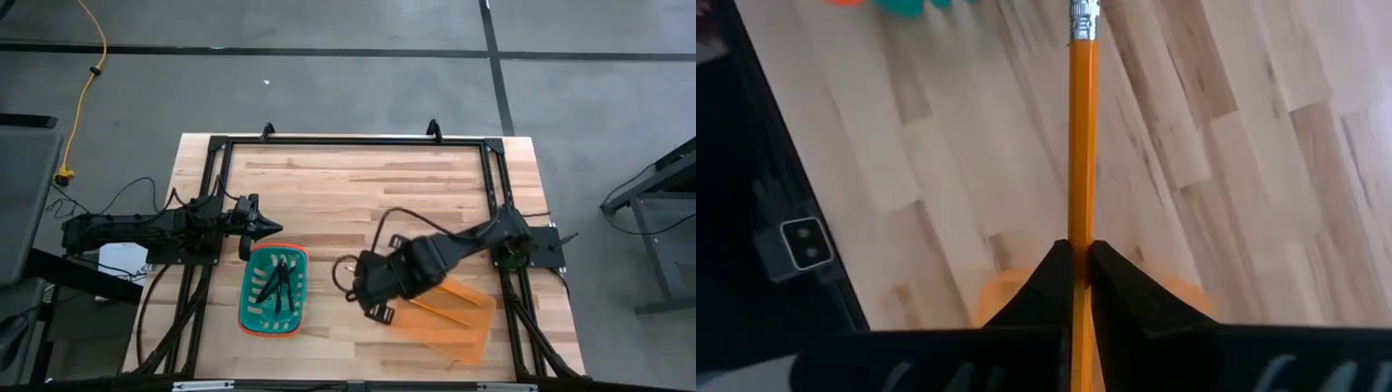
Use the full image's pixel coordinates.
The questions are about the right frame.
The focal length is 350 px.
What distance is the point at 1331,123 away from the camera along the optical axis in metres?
0.33

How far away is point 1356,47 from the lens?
1.092 ft

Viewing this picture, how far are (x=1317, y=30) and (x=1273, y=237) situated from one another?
7.93 inches

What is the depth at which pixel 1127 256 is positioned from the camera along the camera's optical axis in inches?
13.34

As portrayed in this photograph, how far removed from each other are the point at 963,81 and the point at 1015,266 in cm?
18.2

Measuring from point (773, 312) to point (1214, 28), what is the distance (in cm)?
49.7

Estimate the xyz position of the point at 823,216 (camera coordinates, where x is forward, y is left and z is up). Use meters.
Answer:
(0.334, 0.215, -0.018)

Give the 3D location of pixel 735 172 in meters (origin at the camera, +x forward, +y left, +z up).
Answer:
(0.319, 0.287, 0.023)

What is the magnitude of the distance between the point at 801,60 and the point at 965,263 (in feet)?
0.81

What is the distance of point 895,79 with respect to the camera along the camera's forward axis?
33.1 centimetres

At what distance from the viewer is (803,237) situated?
0.985ft

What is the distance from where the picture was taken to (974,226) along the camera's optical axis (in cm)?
33.9

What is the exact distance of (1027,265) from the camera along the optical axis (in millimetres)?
342

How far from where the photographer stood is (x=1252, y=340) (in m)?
0.04
